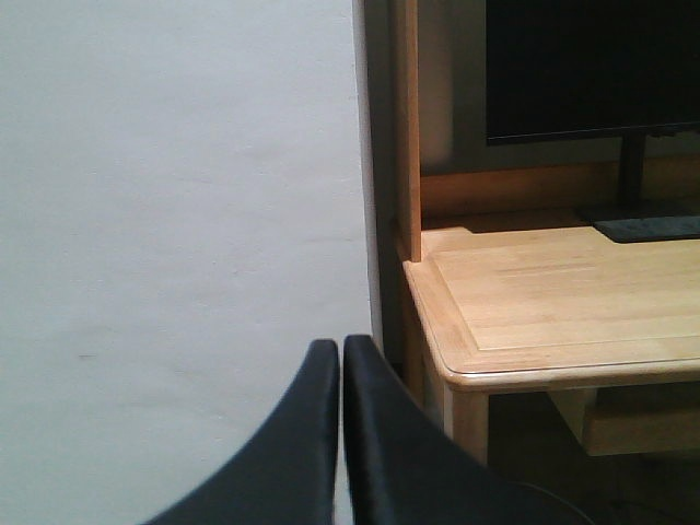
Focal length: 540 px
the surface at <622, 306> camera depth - 63 centimeters.
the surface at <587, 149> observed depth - 101 centimeters.
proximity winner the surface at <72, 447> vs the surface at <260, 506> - The surface at <260, 506>.
